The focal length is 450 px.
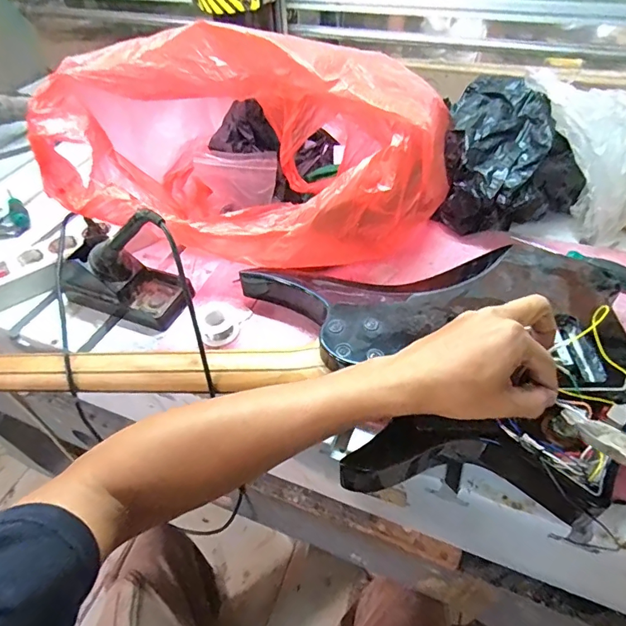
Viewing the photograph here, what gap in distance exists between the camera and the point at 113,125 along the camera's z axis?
0.62 metres

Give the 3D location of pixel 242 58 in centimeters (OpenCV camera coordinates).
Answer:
(-7.4, -26.7, 47.1)

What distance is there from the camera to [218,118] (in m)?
0.68

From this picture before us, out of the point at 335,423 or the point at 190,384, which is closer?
the point at 335,423

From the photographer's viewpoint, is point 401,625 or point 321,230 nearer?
point 321,230

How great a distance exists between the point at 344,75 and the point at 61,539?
0.46 metres

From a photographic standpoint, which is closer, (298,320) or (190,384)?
(190,384)

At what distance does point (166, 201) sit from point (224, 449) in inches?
15.55

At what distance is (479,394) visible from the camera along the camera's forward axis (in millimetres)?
322

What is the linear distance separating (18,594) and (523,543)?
0.47 metres

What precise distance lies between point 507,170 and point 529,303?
0.811ft

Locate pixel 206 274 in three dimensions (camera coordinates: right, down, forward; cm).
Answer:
(-14.1, -5.0, 59.1)

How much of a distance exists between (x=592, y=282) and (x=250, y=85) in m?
0.42

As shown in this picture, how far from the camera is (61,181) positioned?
535mm

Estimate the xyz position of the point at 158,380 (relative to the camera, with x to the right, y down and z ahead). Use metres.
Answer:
(-0.154, 0.068, 0.449)

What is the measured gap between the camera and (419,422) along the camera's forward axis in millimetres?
357

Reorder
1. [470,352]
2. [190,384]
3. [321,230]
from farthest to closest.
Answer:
1. [321,230]
2. [190,384]
3. [470,352]

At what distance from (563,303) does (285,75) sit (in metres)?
0.37

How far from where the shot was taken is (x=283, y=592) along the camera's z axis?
3.419ft

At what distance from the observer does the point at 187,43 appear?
489 mm

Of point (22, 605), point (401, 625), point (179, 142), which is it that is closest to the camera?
point (22, 605)

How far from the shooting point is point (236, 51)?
46.8 centimetres

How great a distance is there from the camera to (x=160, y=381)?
44.9 centimetres
